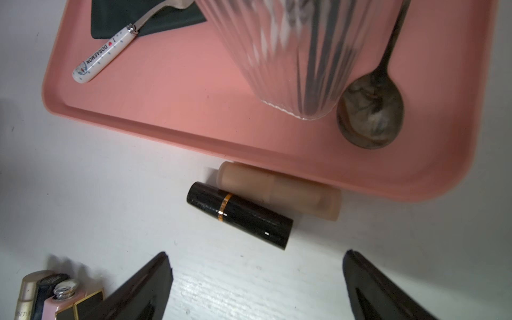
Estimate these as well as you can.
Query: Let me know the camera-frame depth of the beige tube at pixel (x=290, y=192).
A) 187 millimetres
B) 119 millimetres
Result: B)
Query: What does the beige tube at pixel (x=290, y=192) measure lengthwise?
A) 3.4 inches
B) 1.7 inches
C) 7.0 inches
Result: A)
